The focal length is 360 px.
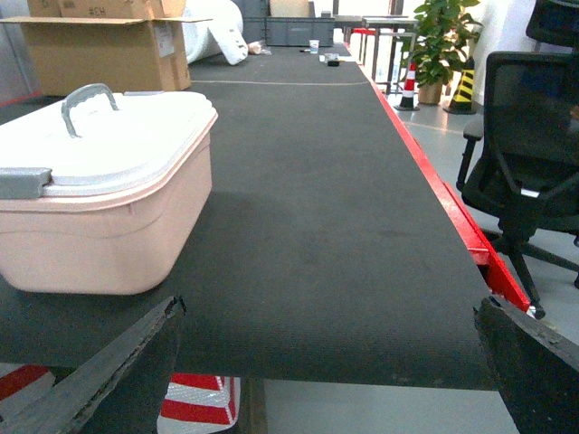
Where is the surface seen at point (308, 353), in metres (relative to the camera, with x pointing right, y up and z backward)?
(0.016, -0.137, -0.385)

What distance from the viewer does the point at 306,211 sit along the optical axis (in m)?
0.603

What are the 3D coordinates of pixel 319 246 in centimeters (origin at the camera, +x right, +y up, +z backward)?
(3.7, -3.0, -51.5)

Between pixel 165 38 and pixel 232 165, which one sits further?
pixel 165 38

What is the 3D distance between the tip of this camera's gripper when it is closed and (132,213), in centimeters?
29.7

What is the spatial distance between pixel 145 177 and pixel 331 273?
248 millimetres

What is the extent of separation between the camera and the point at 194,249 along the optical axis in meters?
0.506

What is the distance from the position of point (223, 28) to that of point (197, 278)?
74.53 inches

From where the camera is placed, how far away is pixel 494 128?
1.332 m

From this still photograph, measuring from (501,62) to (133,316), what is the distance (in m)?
1.337

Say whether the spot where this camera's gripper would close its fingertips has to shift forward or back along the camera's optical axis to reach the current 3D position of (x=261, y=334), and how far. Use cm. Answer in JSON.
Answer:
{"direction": "forward", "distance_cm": 29.3}

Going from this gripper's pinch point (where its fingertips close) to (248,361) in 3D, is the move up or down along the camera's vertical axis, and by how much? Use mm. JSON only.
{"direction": "down", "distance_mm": 123}

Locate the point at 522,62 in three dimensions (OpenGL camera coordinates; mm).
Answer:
(756, 537, -1184)

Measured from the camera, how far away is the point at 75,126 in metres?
0.446

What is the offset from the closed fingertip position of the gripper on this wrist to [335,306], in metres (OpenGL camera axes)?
(0.039, -0.071, -0.315)

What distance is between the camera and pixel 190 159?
1.523 ft

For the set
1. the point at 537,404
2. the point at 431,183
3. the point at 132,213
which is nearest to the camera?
the point at 537,404

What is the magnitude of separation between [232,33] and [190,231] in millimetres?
1880

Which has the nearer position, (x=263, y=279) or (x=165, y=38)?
(x=263, y=279)

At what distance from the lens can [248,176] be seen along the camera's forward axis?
724mm

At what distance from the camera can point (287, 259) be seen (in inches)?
19.18

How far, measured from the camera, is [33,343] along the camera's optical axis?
0.394 m

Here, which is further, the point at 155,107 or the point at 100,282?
the point at 155,107

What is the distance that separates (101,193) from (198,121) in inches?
8.29

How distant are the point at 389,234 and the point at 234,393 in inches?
29.59

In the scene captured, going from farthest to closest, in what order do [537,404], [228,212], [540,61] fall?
[540,61] → [228,212] → [537,404]

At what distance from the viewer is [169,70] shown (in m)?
1.305
